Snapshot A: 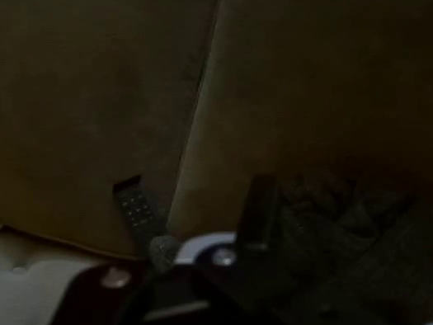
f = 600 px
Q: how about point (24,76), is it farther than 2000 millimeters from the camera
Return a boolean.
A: false
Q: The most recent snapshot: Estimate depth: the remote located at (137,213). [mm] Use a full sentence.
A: The camera is separated from the remote located at (137,213) by 955 millimeters.
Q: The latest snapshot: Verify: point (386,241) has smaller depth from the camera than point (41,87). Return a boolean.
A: true
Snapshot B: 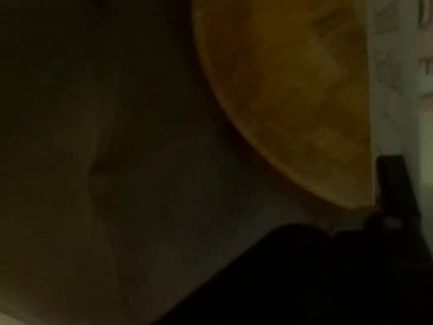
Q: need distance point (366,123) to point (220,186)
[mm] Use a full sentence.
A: The direct distance between point (366,123) and point (220,186) works out to 129 millimeters.
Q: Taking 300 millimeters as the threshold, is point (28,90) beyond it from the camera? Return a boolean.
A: true
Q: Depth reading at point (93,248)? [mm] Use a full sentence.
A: Measured from the camera, point (93,248) is 440 millimeters away.
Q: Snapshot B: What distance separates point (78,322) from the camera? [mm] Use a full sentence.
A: The camera sees point (78,322) at a depth of 452 millimeters.
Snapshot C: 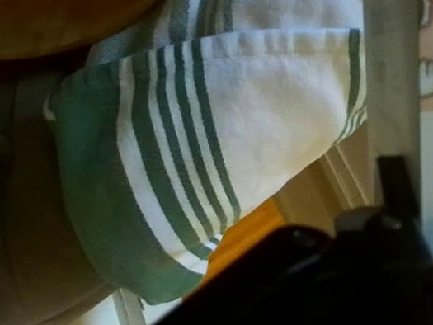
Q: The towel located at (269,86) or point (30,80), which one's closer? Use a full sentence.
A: Looking at point (30,80) and the towel located at (269,86), the camera sits closer to the towel located at (269,86).
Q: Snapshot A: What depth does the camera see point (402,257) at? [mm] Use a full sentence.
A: The distance between the lens and point (402,257) is 741 millimeters.
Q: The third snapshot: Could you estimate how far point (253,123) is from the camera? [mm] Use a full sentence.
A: From where the picture was taken, point (253,123) is about 369 millimeters away.
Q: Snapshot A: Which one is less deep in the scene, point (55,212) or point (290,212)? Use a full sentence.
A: Measured from the camera, the closer of point (55,212) and point (290,212) is point (290,212).
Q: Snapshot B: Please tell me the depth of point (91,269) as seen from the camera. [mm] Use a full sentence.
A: The camera sees point (91,269) at a depth of 443 millimeters.
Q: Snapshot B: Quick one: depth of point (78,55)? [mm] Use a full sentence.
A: The depth of point (78,55) is 417 millimeters.
